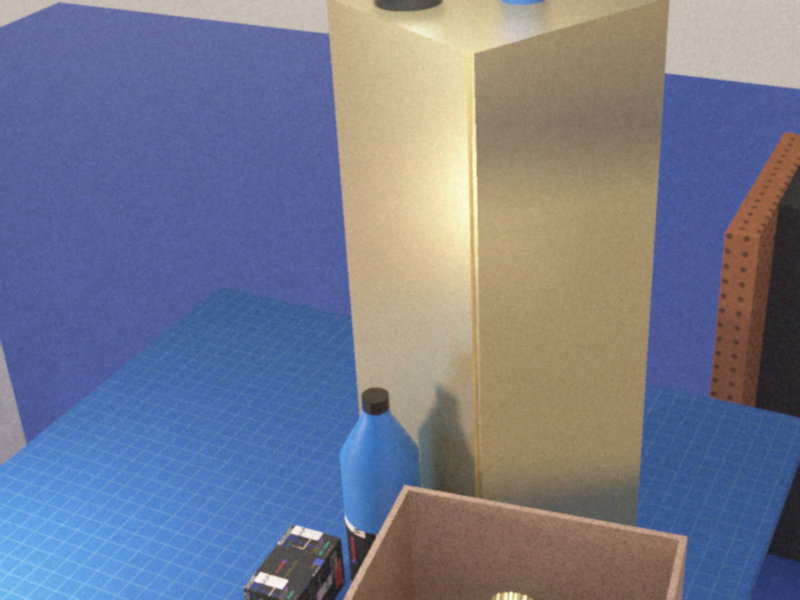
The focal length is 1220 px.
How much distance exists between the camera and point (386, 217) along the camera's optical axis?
50.76 inches

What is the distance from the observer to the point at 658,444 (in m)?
1.716

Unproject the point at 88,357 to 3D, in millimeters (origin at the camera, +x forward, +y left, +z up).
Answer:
(3693, 942, -174)

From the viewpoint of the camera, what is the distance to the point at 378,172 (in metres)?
1.272

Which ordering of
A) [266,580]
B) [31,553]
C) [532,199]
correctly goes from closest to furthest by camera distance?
[532,199] → [266,580] → [31,553]

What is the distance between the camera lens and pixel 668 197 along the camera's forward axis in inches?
175.05

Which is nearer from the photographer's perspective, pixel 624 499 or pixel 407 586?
pixel 407 586

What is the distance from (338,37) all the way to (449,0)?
0.122 metres

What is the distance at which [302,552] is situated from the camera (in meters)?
1.448

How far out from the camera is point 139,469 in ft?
5.656

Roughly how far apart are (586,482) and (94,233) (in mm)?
3309

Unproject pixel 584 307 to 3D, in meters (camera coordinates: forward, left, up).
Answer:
(1.294, -0.196, -0.008)

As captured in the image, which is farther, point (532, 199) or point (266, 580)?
point (266, 580)

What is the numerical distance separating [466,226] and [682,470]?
665mm

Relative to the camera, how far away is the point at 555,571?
1.295 meters

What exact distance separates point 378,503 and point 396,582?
0.086 m

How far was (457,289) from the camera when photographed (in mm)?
1217

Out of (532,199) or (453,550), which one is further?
(453,550)

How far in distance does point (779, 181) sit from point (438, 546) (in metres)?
1.435

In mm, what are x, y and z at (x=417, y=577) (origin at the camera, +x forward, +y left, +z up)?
(1367, -20, -311)

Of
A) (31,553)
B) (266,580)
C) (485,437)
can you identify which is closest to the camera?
(485,437)

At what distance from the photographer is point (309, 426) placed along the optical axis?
1.793 meters

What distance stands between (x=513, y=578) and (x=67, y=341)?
2.722m
